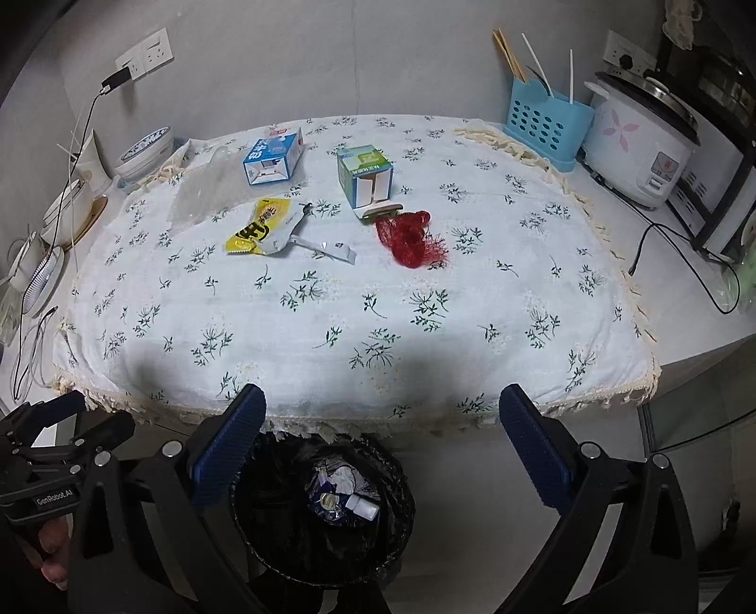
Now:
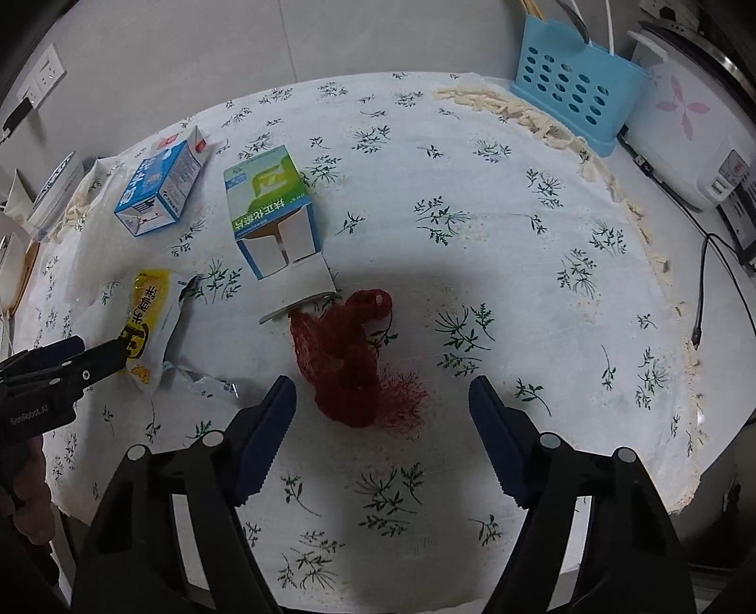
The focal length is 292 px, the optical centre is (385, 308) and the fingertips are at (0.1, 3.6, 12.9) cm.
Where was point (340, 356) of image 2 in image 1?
[406, 231]
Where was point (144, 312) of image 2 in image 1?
[266, 219]
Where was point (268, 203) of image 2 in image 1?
[370, 165]
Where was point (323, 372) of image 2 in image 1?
[397, 238]
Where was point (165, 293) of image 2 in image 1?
[285, 211]
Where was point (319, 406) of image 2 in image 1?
[392, 257]
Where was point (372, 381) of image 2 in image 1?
[422, 243]
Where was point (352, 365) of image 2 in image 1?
[412, 235]
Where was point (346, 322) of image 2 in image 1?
[410, 218]
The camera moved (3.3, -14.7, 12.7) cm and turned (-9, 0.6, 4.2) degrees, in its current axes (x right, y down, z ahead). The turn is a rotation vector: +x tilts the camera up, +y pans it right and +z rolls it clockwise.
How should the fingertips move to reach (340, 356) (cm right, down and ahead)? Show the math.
Same point in image 1: (406, 231)
Lens distortion: small
With the camera's turn undone = (406, 231) rotated by (9, -0.6, -4.2) degrees = (396, 178)
Shift in y = 178 − 356 = -178 px
Pixels from centre = 178 − 308 = -130 px
Depth = (focal length × move down − pixels from centre × move ahead) / shift = (292 × (-14.7) − (-130) × 12.7) / (-178) = (-4292.4 − (-1651)) / (-178) = -2641.4 / (-178) = 14.8 cm
Right of the camera = (x − centre x) × depth / focal length = (340 − 385) × 14.8 / 292 = -2.3 cm
Down from the camera = (y − centre y) × depth / focal length = (356 − 308) × 14.8 / 292 = 2.4 cm
From the fingertips = (right, down, depth) − fingertips = (-2.3, 2.4, 14.8) − (0.1, 3.6, 12.9) = (-2.4, -1.2, 1.9) cm
Between the fingers? no
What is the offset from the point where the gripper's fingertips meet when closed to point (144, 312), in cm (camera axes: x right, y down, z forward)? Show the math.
Same point in image 1: (266, 219)
Lens distortion: too large to triangulate
Estimated depth ≈ 17.1 cm
Right of the camera ≈ -18.9 cm
Down from the camera ≈ 0.4 cm
From the fingertips = (right, down, depth) − fingertips = (-18.9, 0.4, 17.1) − (0.1, 3.6, 12.9) = (-19.0, -3.2, 4.2) cm
Between the fingers? no
